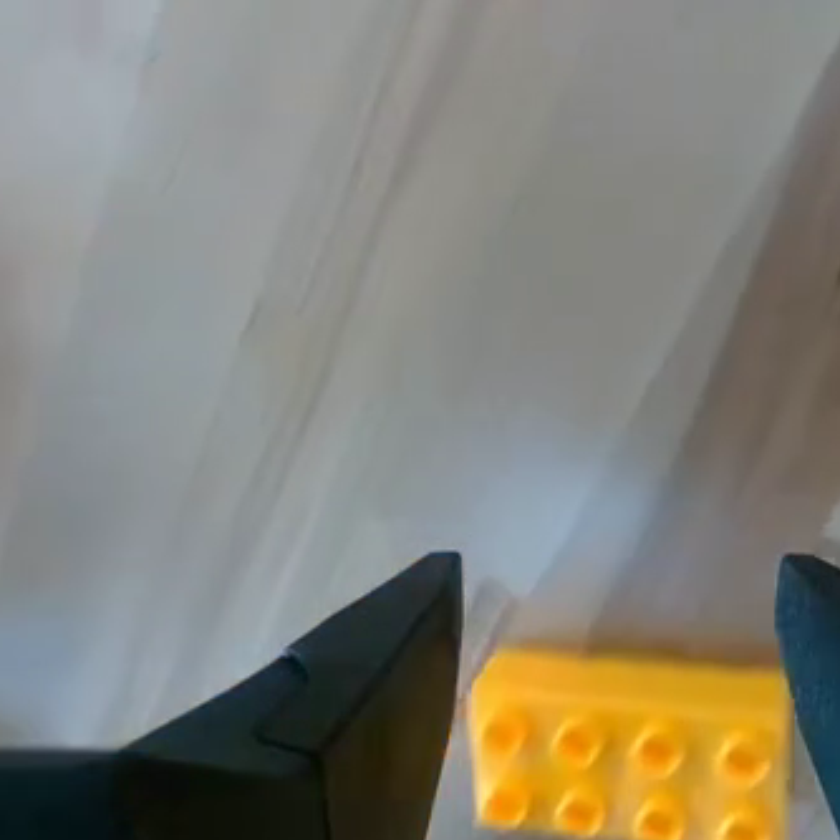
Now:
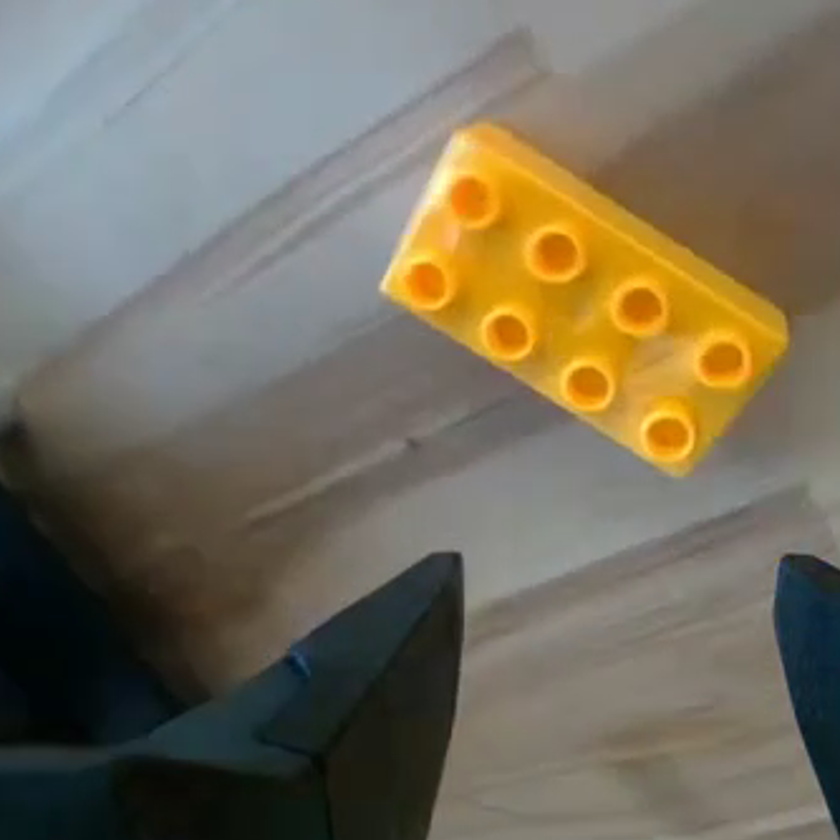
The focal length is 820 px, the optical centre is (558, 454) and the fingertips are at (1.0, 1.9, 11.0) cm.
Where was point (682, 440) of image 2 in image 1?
[758, 832]
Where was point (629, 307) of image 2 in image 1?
[650, 755]
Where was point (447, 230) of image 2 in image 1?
[497, 763]
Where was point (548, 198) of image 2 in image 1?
[553, 705]
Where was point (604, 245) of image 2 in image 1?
[607, 719]
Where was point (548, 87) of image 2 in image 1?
[520, 607]
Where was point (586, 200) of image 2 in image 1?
[583, 684]
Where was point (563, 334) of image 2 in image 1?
[619, 795]
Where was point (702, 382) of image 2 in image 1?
[740, 781]
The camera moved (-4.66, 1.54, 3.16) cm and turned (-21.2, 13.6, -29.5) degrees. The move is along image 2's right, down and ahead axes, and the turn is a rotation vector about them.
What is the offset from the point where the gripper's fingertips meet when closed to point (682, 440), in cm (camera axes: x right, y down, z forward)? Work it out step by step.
Match in image 1: (758, 832)
Lens distortion: small
With the camera's turn undone = (758, 832) rotated by (21.2, -13.6, 29.5) degrees = (440, 510)
Parallax in x = 440 − 682 = -242 px
Pixels from centre = 440 − 558 = -118 px
Depth = (focal length × move right − pixels from centre × move ahead) / parallax = (820 × (-4.66) − (-118) × 3.16) / (-242) = (-3821.2 − (-372.88)) / (-242) = -3448.32 / (-242) = 14.2 cm
Right of the camera = (x − centre x) × depth / focal length = (682 − 558) × 14.2 / 820 = 2.1 cm
Down from the camera = (y − centre y) × depth / focal length = (440 − 454) × 14.2 / 820 = -0.2 cm
From the fingertips = (right, down, depth) − fingertips = (2.1, -0.2, 14.2) − (1.0, 1.9, 11.0) = (1.1, -2.1, 3.2) cm
If I closed now, would that point be between the fingertips? no
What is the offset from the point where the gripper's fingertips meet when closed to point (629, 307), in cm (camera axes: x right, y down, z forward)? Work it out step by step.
Match in image 1: (650, 755)
Lens distortion: small
With the camera's turn undone = (650, 755) rotated by (21.2, -13.6, 29.5) degrees = (383, 410)
Parallax in x = 383 − 629 = -246 px
Pixels from centre = 383 − 558 = -175 px
Depth = (focal length × move right − pixels from centre × move ahead) / parallax = (820 × (-4.66) − (-175) × 3.16) / (-246) = (-3821.2 − (-553)) / (-246) = -3268.2 / (-246) = 13.3 cm
Right of the camera = (x − centre x) × depth / focal length = (629 − 558) × 13.3 / 820 = 1.2 cm
Down from the camera = (y − centre y) × depth / focal length = (307 − 454) × 13.3 / 820 = -2.4 cm
From the fingertips = (right, down, depth) − fingertips = (1.2, -2.4, 13.3) − (1.0, 1.9, 11.0) = (0.2, -4.3, 2.3) cm
If I closed now, would that point be between the fingertips? no
